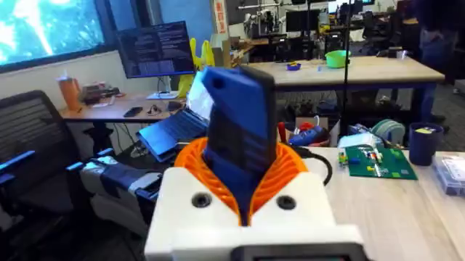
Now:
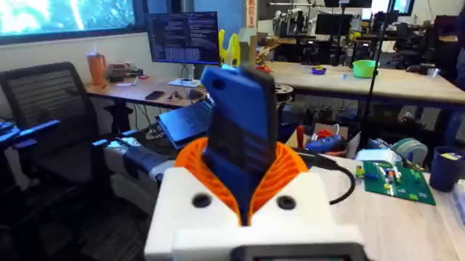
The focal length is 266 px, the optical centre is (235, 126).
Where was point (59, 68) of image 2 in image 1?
[29, 97]
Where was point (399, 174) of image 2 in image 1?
[380, 155]
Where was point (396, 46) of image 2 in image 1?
[364, 34]
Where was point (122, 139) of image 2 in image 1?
[98, 159]
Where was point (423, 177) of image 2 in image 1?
[403, 155]
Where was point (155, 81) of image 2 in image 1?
[132, 98]
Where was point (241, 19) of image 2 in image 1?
[211, 26]
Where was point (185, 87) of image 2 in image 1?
[163, 99]
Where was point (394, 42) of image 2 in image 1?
[362, 30]
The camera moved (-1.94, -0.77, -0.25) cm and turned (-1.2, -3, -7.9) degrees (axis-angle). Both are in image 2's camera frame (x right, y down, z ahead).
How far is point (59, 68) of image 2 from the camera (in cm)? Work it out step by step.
Same point in image 1: (29, 97)
Lens distortion: small
With the camera's turn undone = (29, 97) rotated by (1.2, 3, 7.9) degrees = (56, 66)
Parallax in x = 56 − 59 = -3 px, too small to triangulate
Depth ≈ 183.1 cm
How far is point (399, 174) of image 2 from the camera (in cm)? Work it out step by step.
Same point in image 1: (380, 155)
Lens distortion: small
With the camera's turn undone = (380, 155) rotated by (1.2, 3, 7.9) degrees = (393, 171)
Parallax in x = 393 − 399 = -6 px, too small to triangulate
Depth ≈ 75.2 cm
